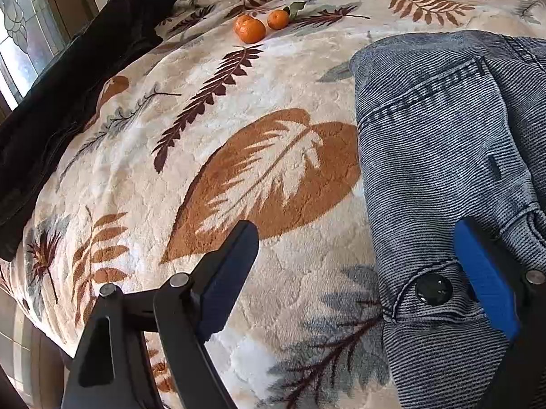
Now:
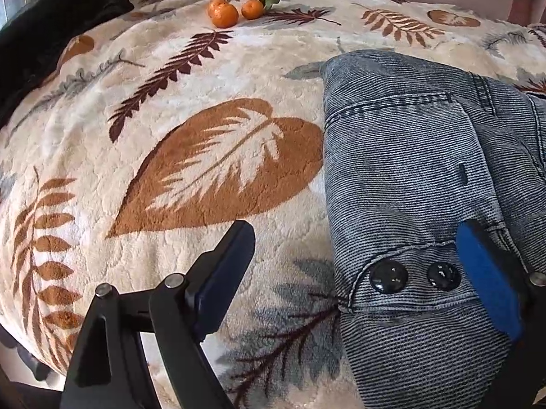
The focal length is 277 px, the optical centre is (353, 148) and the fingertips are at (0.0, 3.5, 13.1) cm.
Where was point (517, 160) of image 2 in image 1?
out of view
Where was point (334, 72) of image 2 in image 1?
[360, 69]
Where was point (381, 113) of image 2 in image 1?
[410, 110]
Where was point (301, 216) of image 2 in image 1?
[346, 223]
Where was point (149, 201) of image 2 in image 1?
[198, 225]
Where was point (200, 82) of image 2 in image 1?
[237, 101]
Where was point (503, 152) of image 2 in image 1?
[541, 127]
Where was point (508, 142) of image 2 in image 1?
out of view
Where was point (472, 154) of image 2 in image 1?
[502, 143]
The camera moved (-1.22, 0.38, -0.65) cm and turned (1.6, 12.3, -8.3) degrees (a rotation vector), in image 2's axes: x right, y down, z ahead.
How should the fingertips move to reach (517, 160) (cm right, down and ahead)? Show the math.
In image 1: out of view, so can't triangulate
Depth by eye ≈ 14.3 cm
Right of the camera ≈ 9.7 cm
Down from the camera ≈ 0.7 cm
Offset = (right, down, depth) − fingertips = (9.7, 0.7, 14.3) − (0.0, 3.5, 13.1) = (9.7, -2.8, 1.2) cm
If I closed now, would that point be between the fingertips? no
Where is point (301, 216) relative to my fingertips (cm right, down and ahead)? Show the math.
In image 1: (346, 223)
Lens distortion: small
With the camera's turn undone = (346, 223) rotated by (-1.6, -12.3, 8.3) degrees = (273, 228)
Disparity in x = 273 − 301 = -28 px
Pixels from centre = 273 − 353 = -80 px
Depth = (focal length × move right − pixels from centre × move ahead) / disparity = (277 × (-1.22) − (-80) × (-0.65)) / (-28) = (-337.94 − 52) / (-28) = -389.94 / (-28) = 13.9 cm
Right of the camera ≈ -2.7 cm
Down from the camera ≈ 3.6 cm
Offset = (right, down, depth) − fingertips = (-2.7, 3.6, 13.9) − (0.0, 3.5, 13.1) = (-2.7, 0.1, 0.8) cm
If I closed now, would that point be between the fingertips? maybe
